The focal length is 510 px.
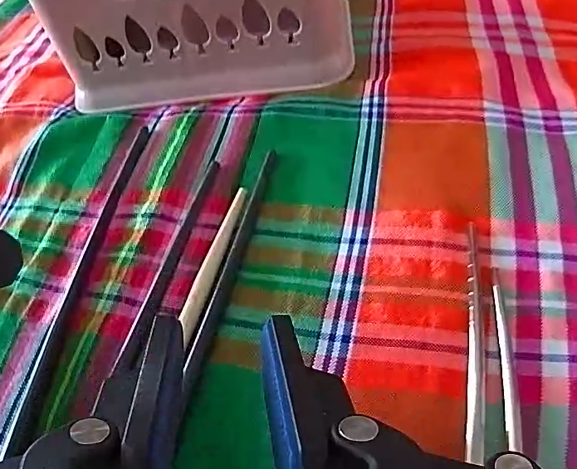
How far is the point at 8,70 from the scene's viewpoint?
0.288 meters

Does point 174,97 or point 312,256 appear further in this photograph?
point 174,97

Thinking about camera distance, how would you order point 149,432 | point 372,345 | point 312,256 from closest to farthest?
point 149,432, point 372,345, point 312,256

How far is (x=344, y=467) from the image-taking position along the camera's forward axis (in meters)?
0.076

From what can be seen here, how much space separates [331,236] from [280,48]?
94 mm

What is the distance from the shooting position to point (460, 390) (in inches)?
5.33

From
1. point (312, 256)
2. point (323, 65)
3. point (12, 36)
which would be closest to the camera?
point (312, 256)

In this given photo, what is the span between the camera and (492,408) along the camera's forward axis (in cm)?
13.0

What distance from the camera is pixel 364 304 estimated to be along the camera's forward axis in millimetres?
158

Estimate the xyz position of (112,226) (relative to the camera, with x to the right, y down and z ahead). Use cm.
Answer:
(-6.9, -0.3, 19.3)

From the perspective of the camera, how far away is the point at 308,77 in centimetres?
22.5

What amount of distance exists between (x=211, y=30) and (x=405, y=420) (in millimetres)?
174

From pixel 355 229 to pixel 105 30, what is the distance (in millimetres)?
146

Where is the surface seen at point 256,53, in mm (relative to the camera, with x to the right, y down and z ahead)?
(-13, -81, 220)

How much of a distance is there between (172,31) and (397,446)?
196 millimetres

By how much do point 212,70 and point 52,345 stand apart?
14.2 centimetres

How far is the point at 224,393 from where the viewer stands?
146 mm

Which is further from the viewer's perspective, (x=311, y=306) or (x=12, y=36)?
(x=12, y=36)

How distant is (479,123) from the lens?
194mm

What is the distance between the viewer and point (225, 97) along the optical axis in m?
0.233

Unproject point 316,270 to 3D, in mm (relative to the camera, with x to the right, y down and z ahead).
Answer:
(9, 12, 168)

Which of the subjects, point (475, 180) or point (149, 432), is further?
point (475, 180)

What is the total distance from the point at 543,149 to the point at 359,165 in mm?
75
